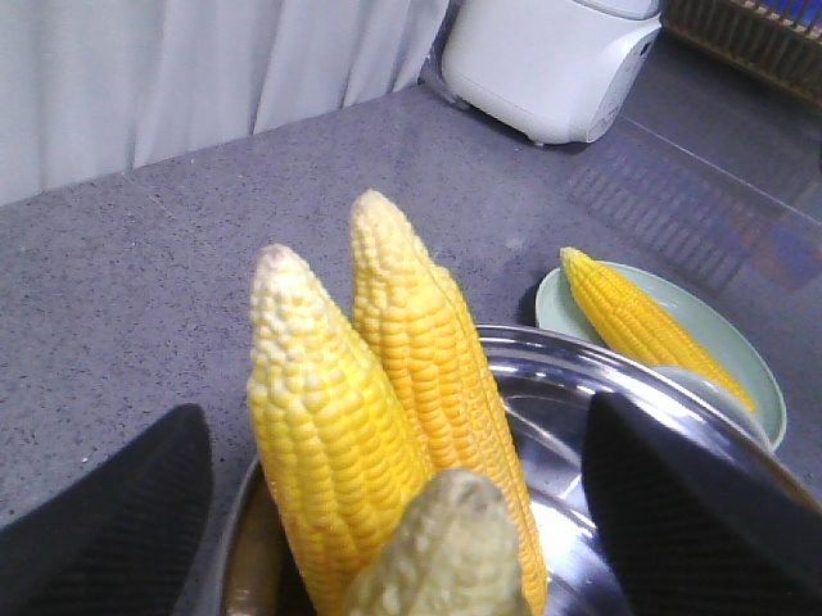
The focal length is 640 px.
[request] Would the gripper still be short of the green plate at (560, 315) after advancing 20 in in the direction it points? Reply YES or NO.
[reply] NO
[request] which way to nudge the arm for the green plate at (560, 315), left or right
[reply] Easy: right.
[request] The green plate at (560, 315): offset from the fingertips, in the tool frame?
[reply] You'd move 5.5 in to the right, 5.6 in down and 14.4 in forward.
